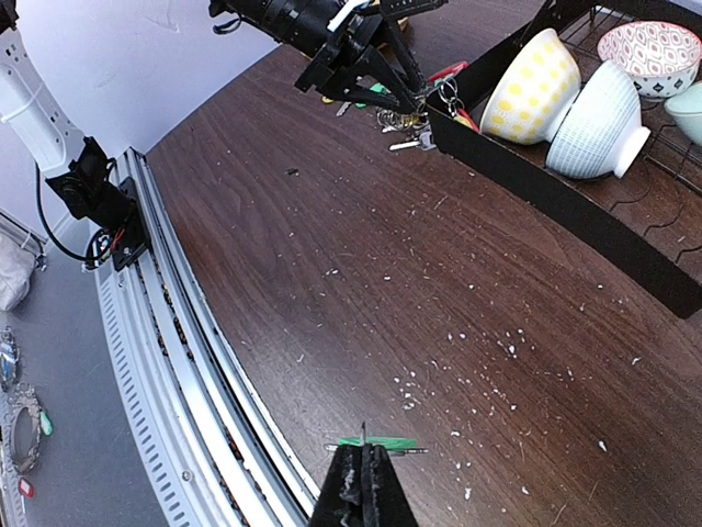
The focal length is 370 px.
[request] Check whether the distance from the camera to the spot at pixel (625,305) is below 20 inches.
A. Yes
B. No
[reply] A
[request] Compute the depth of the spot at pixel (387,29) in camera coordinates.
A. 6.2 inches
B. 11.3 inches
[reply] B
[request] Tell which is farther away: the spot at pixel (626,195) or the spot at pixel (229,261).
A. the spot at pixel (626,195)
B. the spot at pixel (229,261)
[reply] B
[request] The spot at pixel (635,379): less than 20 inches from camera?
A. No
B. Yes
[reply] B
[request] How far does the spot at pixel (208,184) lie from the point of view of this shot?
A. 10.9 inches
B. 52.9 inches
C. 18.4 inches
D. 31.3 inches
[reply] C
